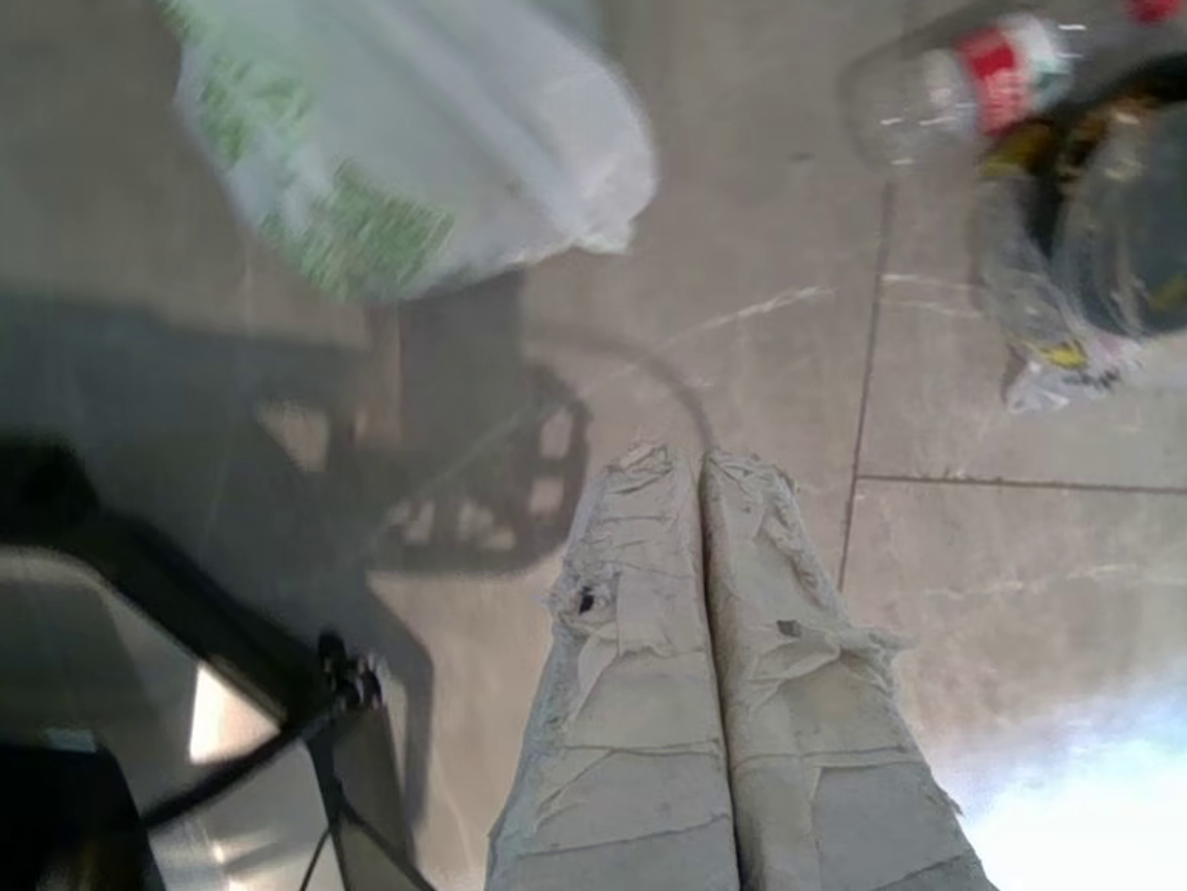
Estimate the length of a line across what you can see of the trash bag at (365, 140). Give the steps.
True size ≈ 22.8 cm
Edges: (199, 140), (649, 140)
Size in pixels = 649 − 199 = 450 px
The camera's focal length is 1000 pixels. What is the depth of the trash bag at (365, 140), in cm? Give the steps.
Depth = focal length × true size / size in pixels = 1000 × 22.8 / 450 = 50.7 cm
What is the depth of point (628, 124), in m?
0.525
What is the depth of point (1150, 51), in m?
0.646
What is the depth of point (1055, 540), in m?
0.747
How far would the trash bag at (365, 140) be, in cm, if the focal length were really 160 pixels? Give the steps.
Depth = focal length × true size / size in pixels = 160 × 22.8 / 450 = 8.1 cm
